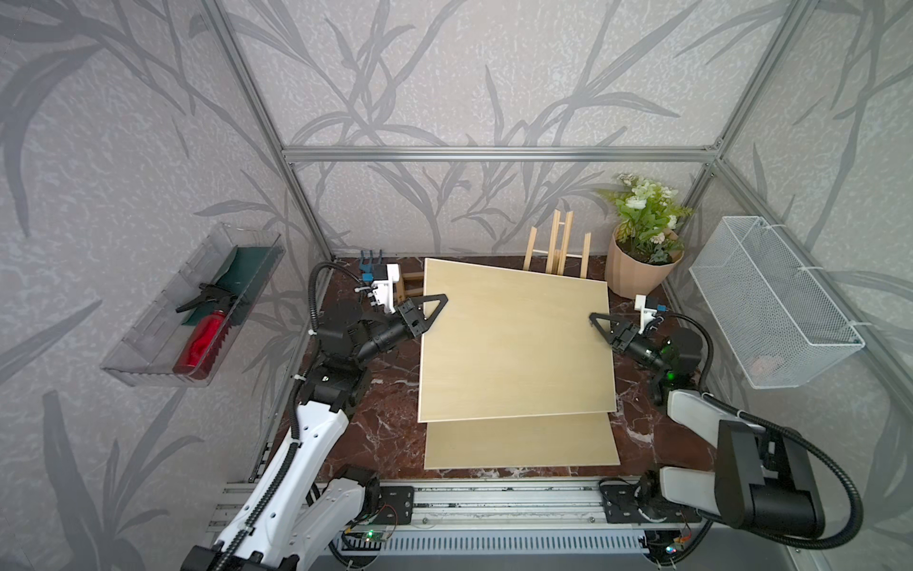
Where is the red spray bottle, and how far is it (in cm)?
(197, 355), 57.0 cm
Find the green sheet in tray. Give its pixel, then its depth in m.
(248, 277), 0.685 m
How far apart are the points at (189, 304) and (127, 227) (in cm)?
15.4
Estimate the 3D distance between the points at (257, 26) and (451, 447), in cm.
102.3
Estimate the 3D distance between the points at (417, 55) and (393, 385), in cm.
80.6
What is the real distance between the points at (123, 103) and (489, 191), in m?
0.79
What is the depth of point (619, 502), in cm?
74.7
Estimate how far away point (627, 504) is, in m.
0.75
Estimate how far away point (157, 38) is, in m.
0.62
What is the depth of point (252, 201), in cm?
88.2
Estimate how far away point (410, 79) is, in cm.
83.9
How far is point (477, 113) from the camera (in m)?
0.90
